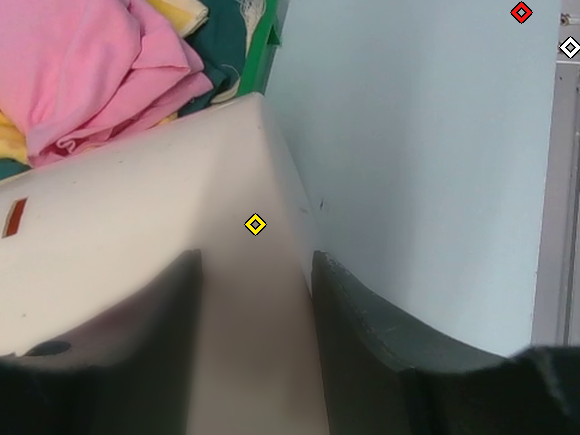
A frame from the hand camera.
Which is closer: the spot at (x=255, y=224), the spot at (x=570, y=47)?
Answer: spot at (x=255, y=224)
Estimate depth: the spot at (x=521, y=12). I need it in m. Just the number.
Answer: 0.417
